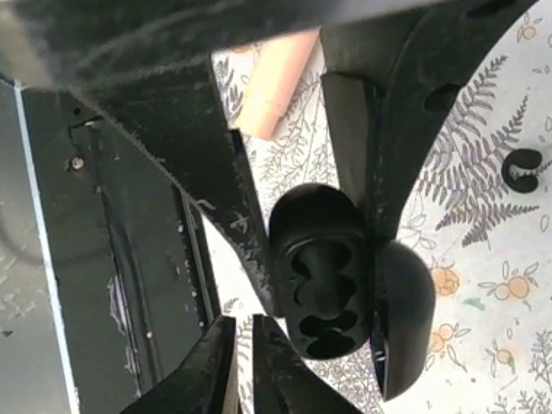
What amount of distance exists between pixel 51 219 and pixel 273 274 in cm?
38.7

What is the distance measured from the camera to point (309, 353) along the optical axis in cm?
18.6

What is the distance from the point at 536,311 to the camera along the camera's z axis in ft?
1.245

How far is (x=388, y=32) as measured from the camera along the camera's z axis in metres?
0.115

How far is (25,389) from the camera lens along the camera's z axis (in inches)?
19.57

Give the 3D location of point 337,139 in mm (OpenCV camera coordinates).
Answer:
(16, -18, 171)

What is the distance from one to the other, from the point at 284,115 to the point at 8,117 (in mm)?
250

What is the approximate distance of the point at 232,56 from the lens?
1.546 ft

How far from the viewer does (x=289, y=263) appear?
0.154m

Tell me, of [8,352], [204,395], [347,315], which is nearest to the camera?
[204,395]

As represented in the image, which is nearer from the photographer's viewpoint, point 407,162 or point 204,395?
point 204,395

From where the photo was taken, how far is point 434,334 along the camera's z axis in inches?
15.64

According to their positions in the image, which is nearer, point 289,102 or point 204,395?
point 204,395

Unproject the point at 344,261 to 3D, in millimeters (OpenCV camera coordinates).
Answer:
(17, 14, 156)

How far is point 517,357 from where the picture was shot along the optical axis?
38.0 cm

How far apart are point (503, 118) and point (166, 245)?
247 millimetres

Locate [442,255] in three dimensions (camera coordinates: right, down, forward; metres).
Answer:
(0.105, 0.031, 0.402)

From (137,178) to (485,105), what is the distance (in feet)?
0.831

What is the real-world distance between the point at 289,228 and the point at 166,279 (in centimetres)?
32.7

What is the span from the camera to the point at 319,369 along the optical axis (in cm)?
41.9

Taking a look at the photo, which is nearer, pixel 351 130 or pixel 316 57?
pixel 351 130

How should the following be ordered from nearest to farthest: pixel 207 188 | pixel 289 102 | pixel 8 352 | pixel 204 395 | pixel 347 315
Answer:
pixel 204 395 → pixel 207 188 → pixel 347 315 → pixel 289 102 → pixel 8 352

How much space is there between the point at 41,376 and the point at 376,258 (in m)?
0.420
